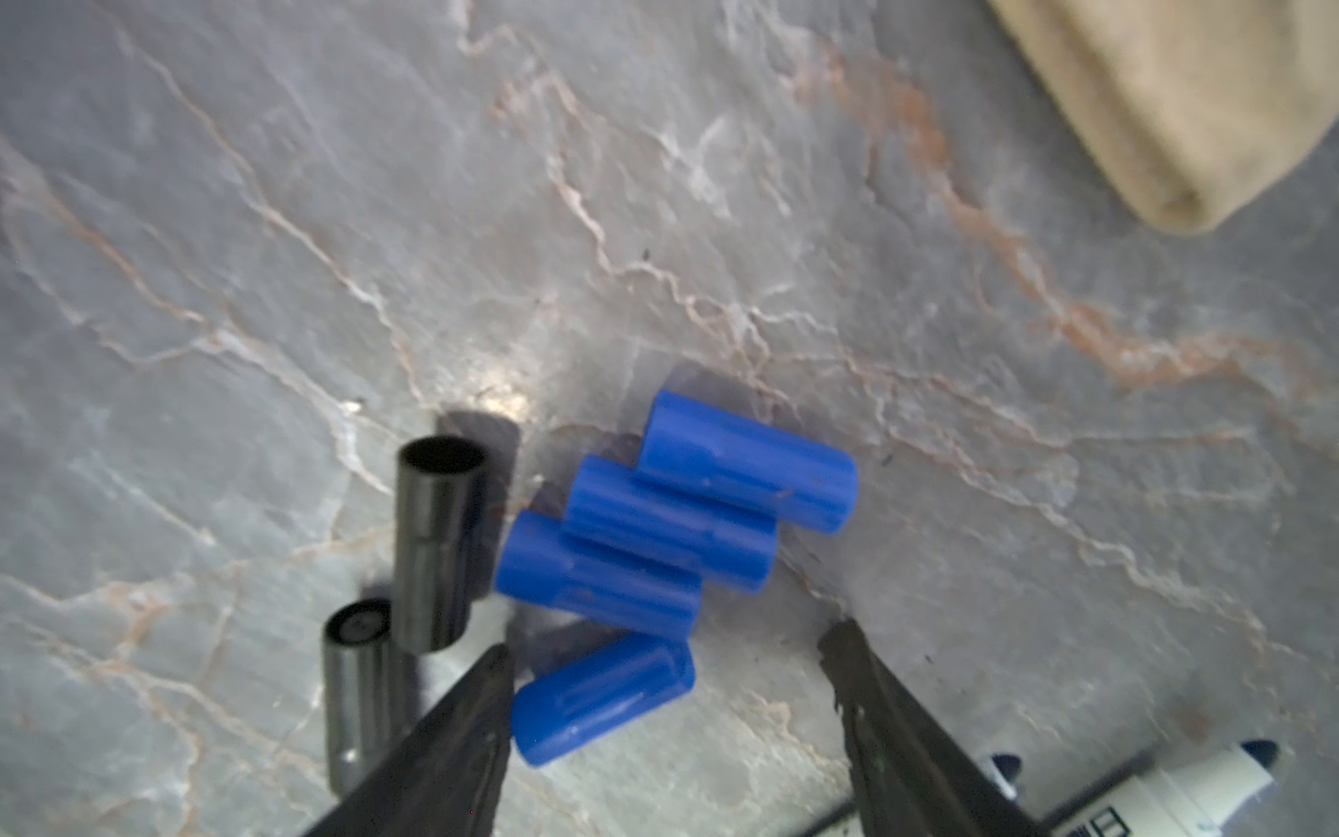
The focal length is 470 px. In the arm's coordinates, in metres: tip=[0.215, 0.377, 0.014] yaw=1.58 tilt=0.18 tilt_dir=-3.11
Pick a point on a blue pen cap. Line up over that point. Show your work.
Blue pen cap: pixel (634, 675)
Where the gripper would land: (673, 671)
Gap right in the image ≈ -0.007 m
Gap up in the image ≈ 0.006 m
Image right, in the arm's axes = (cos(yaw), sin(yaw)) = (cos(1.58), sin(1.58)) = (-0.009, 1.000)
Image up, in the arm's axes = (-sin(yaw), cos(yaw)) = (-1.000, -0.009)
Move = gap right × image right + gap up × image up = -0.007 × (-0.009, 1.000) + 0.006 × (-1.000, -0.009) = (-0.006, -0.007) m
Goal = tip + move = (0.215, 0.377) + (-0.006, -0.007) = (0.209, 0.370) m
Distance to move = √((-0.006)² + (-0.007)²) = 0.009 m
Lined up to begin with (within 0.02 m)? 0.009 < 0.02, so yes
